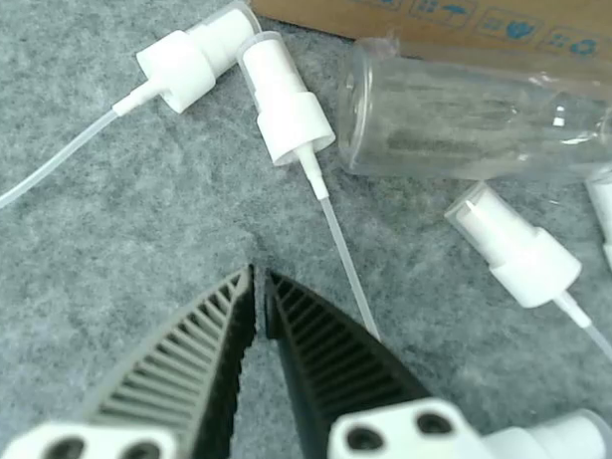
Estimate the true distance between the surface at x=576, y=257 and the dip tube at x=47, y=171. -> 17.6cm or so.
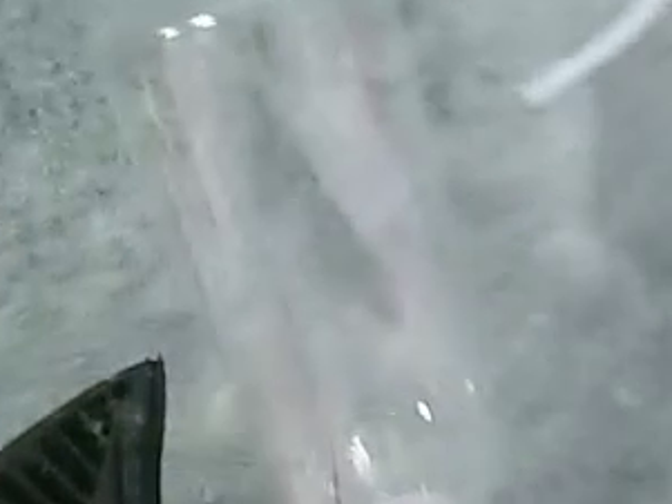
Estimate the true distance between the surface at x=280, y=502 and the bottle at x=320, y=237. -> 5.4cm or so.
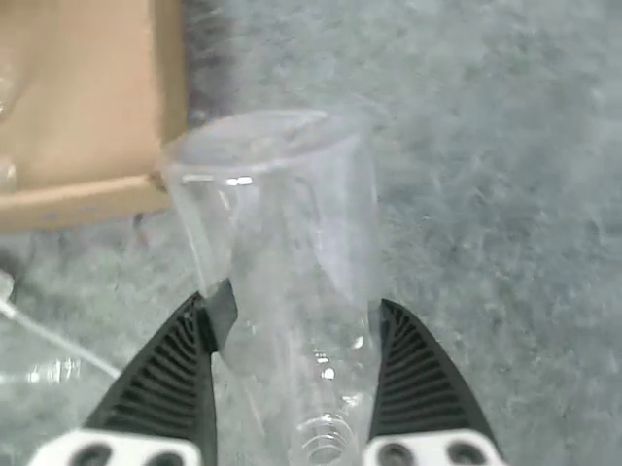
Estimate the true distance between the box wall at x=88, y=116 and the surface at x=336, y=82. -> 14.9cm or so.
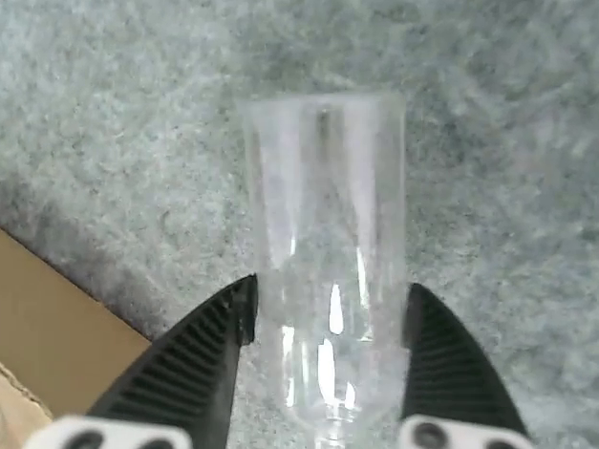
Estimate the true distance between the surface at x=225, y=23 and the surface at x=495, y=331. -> 13.6cm or so.
